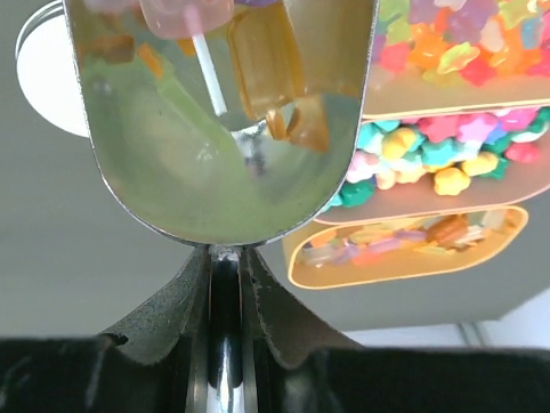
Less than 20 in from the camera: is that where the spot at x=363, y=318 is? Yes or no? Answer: no
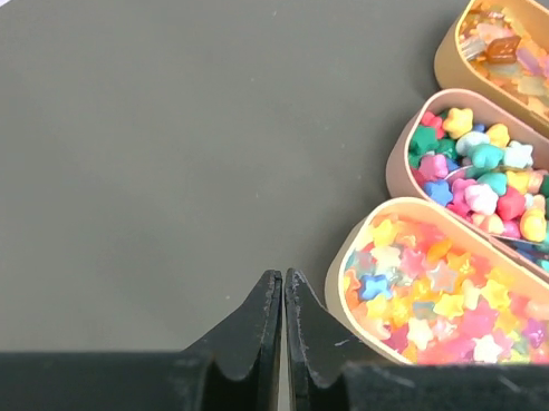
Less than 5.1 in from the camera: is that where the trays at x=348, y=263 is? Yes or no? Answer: no
